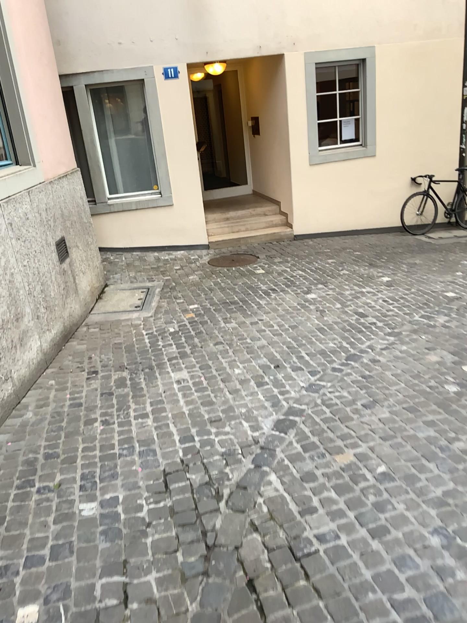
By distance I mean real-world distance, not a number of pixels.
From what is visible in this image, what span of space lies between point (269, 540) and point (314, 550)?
19 cm

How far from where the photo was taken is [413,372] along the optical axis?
354 cm

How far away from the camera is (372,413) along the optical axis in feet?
9.94

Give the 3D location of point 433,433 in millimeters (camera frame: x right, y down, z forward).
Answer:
(1065, 682, 2752)

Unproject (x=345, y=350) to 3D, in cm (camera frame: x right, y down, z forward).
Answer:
(87, 35, 399)

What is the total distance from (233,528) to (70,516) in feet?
2.47

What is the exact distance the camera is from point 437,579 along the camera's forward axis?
6.00ft

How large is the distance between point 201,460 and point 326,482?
0.67m

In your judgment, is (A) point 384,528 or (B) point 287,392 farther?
(B) point 287,392

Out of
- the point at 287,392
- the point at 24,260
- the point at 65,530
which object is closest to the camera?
the point at 65,530

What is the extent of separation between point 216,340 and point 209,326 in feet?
1.12

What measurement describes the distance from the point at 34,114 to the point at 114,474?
3702 mm

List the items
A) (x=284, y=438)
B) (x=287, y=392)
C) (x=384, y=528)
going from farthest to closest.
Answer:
(x=287, y=392)
(x=284, y=438)
(x=384, y=528)

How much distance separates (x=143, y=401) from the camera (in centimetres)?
338

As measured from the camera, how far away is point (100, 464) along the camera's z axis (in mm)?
2738

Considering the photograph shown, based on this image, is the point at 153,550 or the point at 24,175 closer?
the point at 153,550

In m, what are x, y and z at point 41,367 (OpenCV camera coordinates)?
(-1.47, 0.48, 3.98)

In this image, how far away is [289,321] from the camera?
4.65 meters

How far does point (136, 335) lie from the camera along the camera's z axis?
4.55m

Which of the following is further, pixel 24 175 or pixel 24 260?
pixel 24 175

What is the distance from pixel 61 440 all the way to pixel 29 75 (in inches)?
141

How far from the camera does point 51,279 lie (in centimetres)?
454

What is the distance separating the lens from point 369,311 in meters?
4.84
